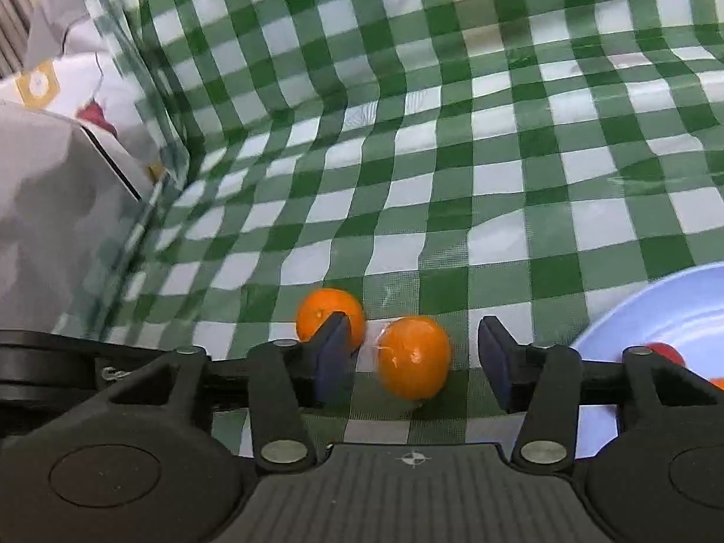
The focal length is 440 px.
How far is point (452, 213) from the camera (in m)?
0.275
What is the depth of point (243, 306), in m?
0.273
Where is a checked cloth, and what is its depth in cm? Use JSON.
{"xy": [518, 75], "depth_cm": 35.8}
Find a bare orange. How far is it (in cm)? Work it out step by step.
Location: (413, 347)
Endpoints: (377, 358), (450, 358)
Size in pixels = 450 - 377 = 73 px
Actual size ≈ 3.4 cm
Depth = focal length * actual size / size in pixels = 440 * 3.4 / 73 = 20.5 cm
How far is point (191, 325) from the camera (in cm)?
27.3
